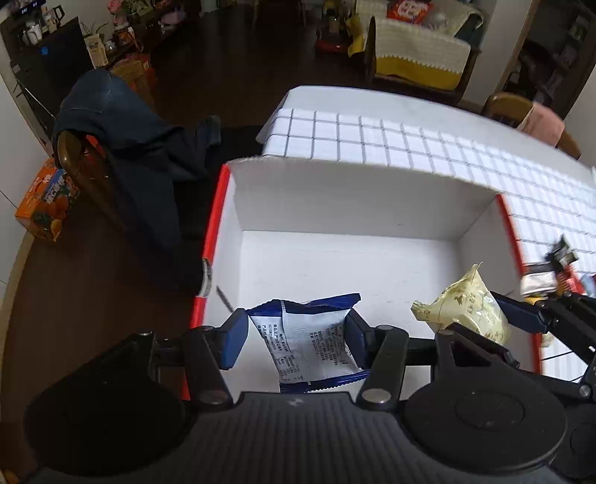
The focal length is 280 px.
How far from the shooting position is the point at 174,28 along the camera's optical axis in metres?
2.317

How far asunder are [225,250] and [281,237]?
0.315 feet

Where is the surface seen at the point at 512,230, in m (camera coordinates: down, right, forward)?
(-0.017, 0.214, 0.213)

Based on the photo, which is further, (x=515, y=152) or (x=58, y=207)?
(x=58, y=207)

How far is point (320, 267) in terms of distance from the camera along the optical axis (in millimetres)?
307

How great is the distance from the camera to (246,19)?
8.731 feet

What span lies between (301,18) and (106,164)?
10.593 feet

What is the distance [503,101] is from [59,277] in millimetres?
1979

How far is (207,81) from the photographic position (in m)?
1.809

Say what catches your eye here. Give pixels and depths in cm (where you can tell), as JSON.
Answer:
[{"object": "dark jacket", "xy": [123, 141], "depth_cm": 52.7}, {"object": "checked tablecloth", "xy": [409, 149], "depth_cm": 41.1}, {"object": "blue-and-white snack packet", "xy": [311, 342], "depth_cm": 15.5}, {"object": "orange carton", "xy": [44, 204]}]

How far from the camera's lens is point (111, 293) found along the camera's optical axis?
3.386 feet

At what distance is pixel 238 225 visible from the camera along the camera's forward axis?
30.3 centimetres

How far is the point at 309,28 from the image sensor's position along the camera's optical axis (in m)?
2.448

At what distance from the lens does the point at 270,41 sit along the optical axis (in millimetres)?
2217

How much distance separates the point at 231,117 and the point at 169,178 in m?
1.098

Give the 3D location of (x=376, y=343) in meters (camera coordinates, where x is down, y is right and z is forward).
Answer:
(0.039, 0.033, 0.105)

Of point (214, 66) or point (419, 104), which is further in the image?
point (214, 66)

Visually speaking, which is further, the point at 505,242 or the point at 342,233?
the point at 342,233
